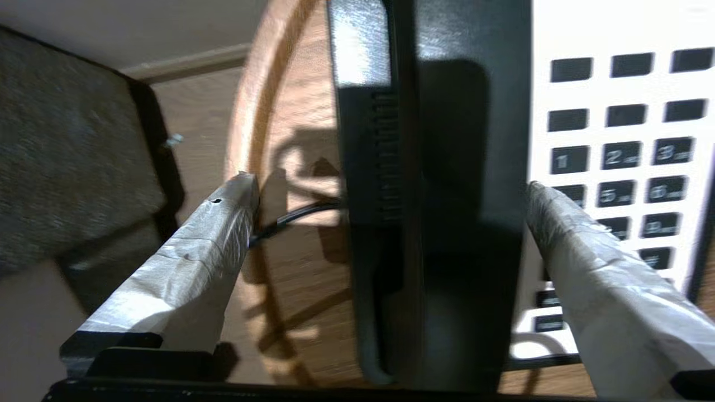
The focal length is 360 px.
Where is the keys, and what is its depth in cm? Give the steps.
Pixel: (630, 157)
Opposite edges: (603, 157), (639, 153)
Size in the image = sqrt((639 - 603)^2 + (157 - 153)^2) = 36 px
Real size ≈ 1.4 cm
Depth = focal length * real size / size in the image = 360 * 1.4 / 36 = 14.0 cm
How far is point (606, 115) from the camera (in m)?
0.130
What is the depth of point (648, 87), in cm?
12.8
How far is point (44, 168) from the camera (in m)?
0.400
